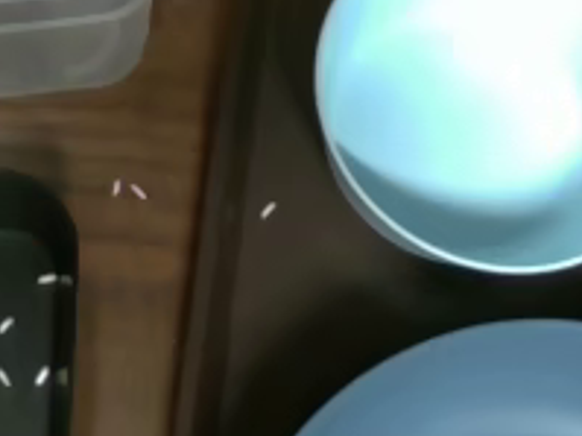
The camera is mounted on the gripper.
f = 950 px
### the depth at the spot at pixel (375, 291) (centimeters)?
The scene depth at the spot at pixel (375, 291) is 33.7 centimetres.

### Check: the spot at pixel (478, 358) nearer than 80 centimetres to camera? Write 1 for yes and 0 for no.
1

### Checking: how far is the spot at pixel (419, 95) from my camera right now (centimeters)?
The photo places the spot at pixel (419, 95) at a depth of 35.3 centimetres.

### Estimate depth: the spot at pixel (270, 297). (in centimeters)
The camera is separated from the spot at pixel (270, 297) by 33.1 centimetres.

### At what distance from the camera does the spot at pixel (65, 86) appear (centimeters)?
In camera coordinates, the spot at pixel (65, 86) has a depth of 33.1 centimetres.

